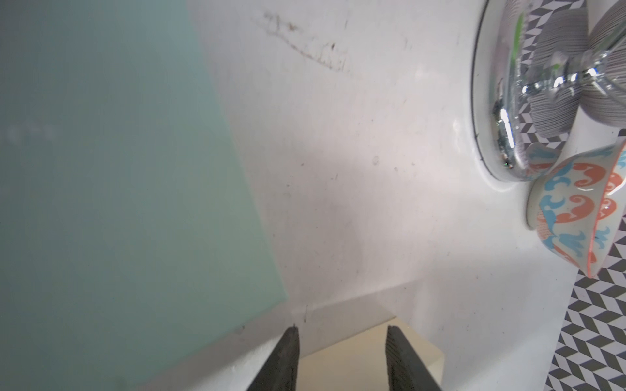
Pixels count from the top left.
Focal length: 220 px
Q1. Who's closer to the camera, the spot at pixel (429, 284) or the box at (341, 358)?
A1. box at (341, 358)

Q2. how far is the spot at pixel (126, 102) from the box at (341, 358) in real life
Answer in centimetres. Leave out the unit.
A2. 12.8

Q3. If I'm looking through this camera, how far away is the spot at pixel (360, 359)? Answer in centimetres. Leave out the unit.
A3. 10.7

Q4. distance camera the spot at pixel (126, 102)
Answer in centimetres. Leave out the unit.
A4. 6.4

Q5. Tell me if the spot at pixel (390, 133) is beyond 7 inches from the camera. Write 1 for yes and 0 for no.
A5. 0

